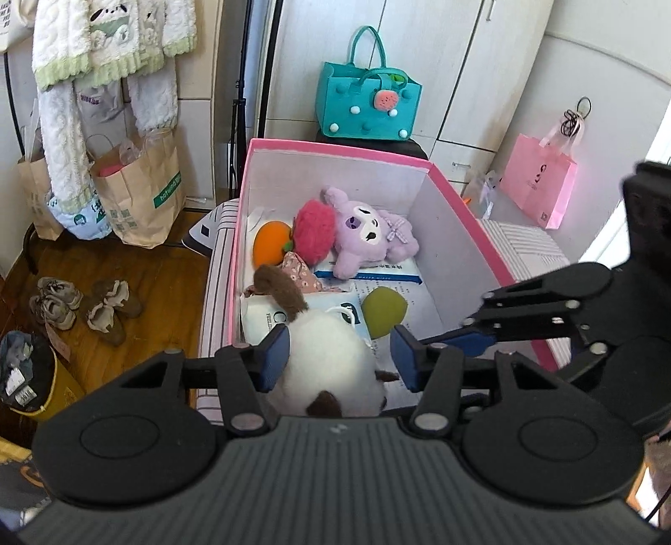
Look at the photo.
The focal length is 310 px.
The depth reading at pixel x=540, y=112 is ninety-seven centimetres.
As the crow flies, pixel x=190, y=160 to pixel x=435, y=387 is one hundred twenty-nine centimetres.
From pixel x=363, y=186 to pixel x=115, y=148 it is ninety-five centimetres.
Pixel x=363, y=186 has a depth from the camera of thirty-four centimetres.
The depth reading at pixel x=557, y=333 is thirteen centimetres.
